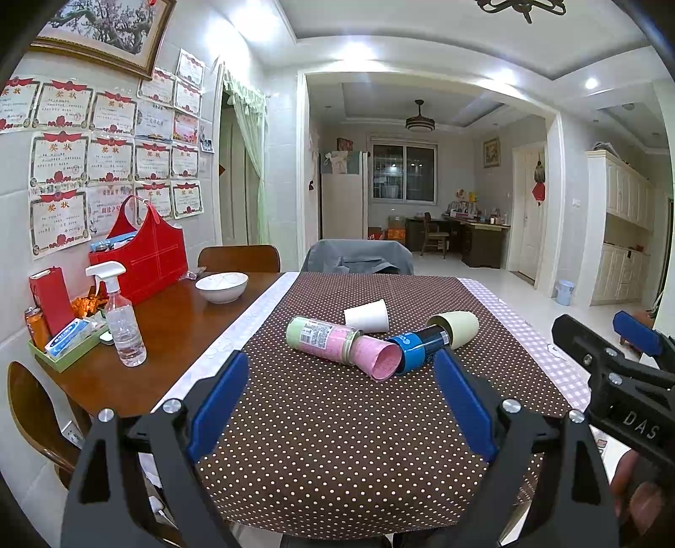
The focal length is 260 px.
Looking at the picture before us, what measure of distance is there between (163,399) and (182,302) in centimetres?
45.0

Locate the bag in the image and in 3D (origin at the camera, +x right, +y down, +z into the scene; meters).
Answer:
[148,257], at (-0.668, -0.088, 0.728)

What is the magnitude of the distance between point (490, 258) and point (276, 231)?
10.752 feet

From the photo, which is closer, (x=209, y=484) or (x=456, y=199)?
(x=209, y=484)

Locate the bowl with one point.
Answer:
[222,287]

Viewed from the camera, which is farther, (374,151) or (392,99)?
(374,151)

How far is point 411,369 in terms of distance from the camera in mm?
401

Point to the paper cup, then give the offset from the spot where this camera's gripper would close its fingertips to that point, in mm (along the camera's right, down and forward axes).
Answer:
(367, 316), offset (58, 34, 396)

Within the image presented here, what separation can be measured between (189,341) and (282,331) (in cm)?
21.5

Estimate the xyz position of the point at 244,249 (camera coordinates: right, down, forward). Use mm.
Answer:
(-437, -154, 1146)

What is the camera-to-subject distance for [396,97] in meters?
3.159

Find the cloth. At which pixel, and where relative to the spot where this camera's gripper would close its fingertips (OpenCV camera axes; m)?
[338,422], offset (-0.001, 0.153, 0.186)

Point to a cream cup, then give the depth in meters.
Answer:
[458,327], 0.445 meters

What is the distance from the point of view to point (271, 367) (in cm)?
43.3

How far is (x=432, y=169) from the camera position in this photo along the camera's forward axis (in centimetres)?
467.6

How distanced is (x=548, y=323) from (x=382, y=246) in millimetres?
2037

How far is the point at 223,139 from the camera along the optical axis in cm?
206.2

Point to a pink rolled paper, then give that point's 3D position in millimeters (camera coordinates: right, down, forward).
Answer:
[380, 361], at (67, 127, 406)

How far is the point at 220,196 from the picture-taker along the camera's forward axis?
88.31 inches

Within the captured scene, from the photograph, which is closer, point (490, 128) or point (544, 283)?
point (544, 283)

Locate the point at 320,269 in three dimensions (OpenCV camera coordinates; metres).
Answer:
(-0.087, -0.062, 1.197)

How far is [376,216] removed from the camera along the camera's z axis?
199.95 inches

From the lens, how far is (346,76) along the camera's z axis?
2094 mm
